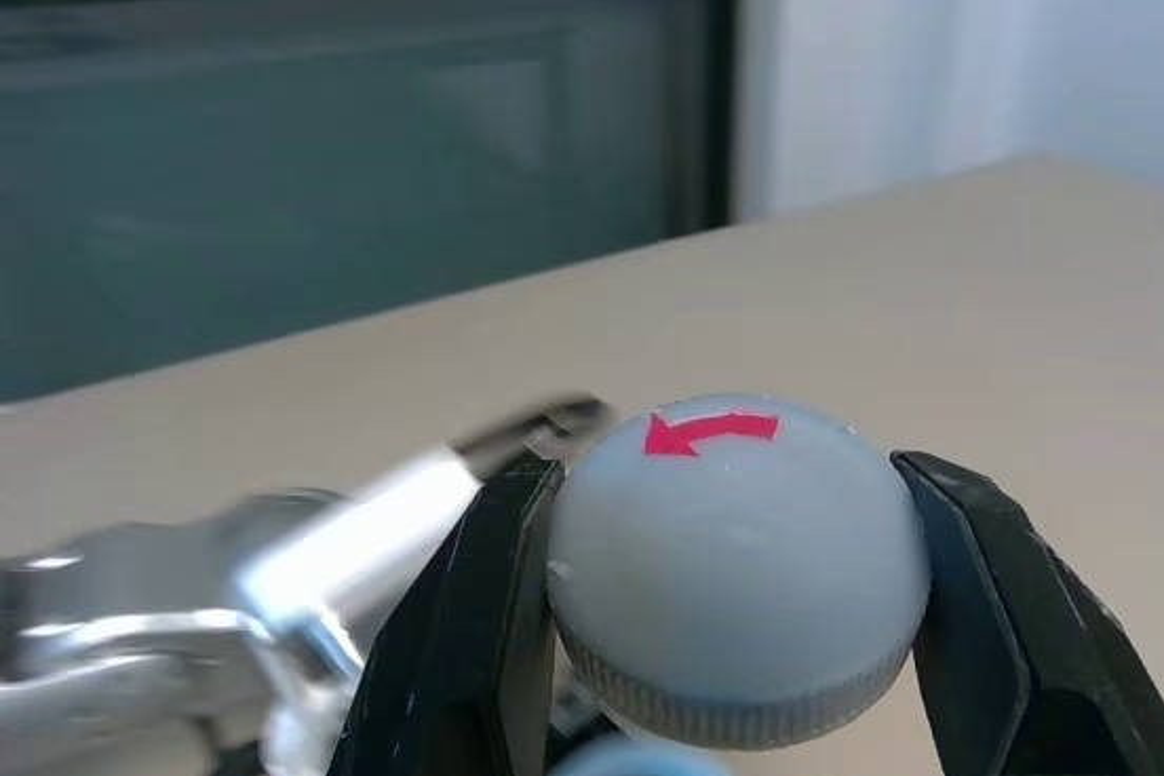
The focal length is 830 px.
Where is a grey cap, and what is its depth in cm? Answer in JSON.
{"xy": [736, 566], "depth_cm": 10.3}
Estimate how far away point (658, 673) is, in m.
0.096
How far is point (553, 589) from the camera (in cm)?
10.5
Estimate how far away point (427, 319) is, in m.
0.761
